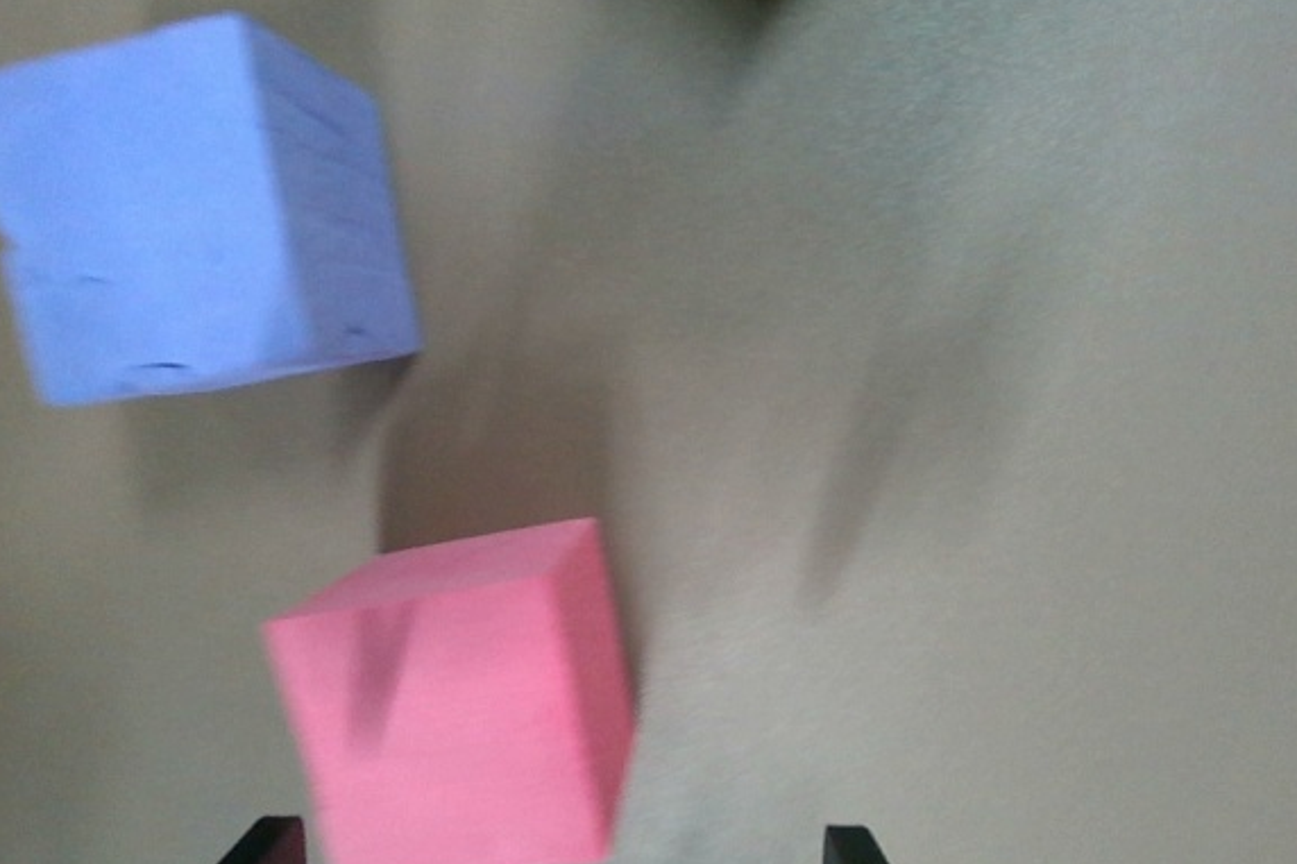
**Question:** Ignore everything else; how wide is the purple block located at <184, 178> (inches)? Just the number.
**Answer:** 3.1

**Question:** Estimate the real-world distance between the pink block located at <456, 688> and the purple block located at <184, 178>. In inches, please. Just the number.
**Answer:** 4.2

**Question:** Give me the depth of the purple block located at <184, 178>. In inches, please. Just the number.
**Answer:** 6.3

